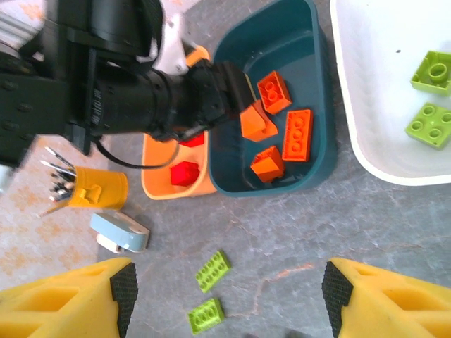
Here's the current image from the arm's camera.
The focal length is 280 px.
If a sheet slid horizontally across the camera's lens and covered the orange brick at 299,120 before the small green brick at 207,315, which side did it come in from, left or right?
right

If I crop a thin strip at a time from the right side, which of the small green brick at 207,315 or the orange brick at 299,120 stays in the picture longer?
the small green brick

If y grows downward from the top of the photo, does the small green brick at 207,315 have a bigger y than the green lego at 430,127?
yes

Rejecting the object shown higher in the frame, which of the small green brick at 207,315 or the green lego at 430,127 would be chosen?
the small green brick

